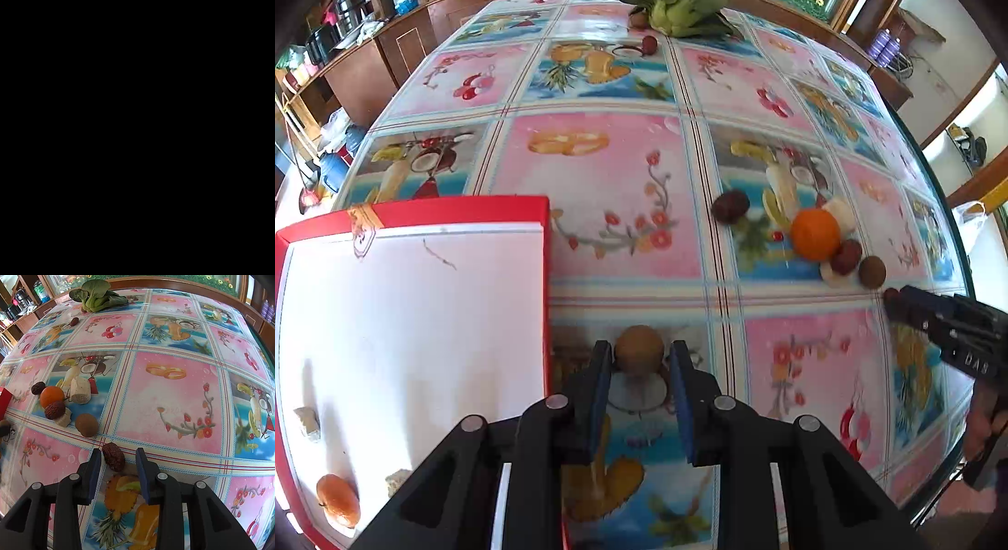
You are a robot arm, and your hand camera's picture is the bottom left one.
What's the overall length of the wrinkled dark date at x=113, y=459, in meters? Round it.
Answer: 0.03 meters
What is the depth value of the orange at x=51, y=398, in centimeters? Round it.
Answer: 14 centimeters
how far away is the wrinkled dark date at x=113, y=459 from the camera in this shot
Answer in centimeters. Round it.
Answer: 12 centimeters
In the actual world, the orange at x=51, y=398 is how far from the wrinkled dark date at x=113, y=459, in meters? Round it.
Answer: 0.10 meters
